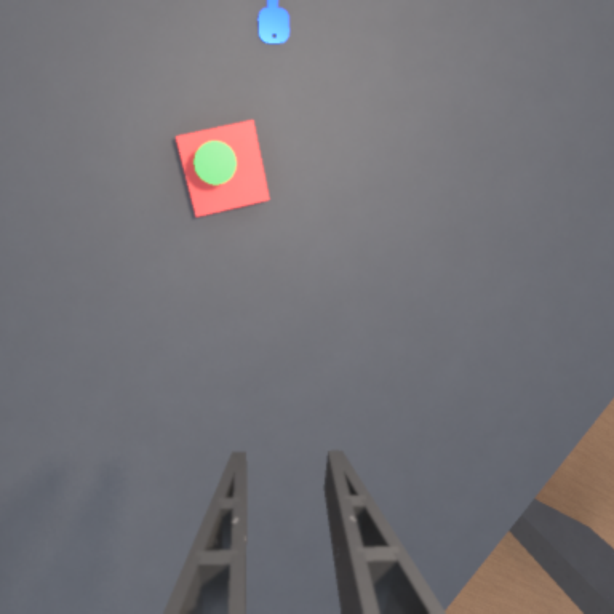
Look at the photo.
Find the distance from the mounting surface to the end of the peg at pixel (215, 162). about 3 cm
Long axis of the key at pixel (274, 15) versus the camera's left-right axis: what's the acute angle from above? about 89 deg
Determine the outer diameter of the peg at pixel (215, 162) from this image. about 3 cm
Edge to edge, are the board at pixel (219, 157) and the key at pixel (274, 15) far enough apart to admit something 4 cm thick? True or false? true
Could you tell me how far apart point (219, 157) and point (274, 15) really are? about 13 cm
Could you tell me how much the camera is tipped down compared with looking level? about 68 deg
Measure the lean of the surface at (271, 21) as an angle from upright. about 90 deg
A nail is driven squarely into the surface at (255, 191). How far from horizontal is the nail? about 90 deg
